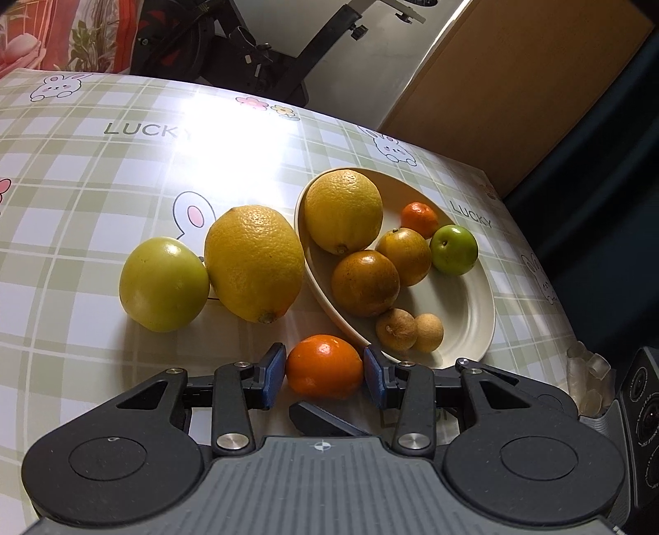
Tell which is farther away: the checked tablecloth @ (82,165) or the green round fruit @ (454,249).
The green round fruit.
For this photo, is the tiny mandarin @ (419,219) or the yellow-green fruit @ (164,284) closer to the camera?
The yellow-green fruit.
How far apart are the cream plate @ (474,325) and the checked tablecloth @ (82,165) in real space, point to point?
Approximately 35.2 cm.
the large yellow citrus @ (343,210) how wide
Approximately 5.7 cm.
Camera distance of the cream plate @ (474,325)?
Approximately 24.3 cm.
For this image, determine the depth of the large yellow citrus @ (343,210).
Approximately 19.1 cm.
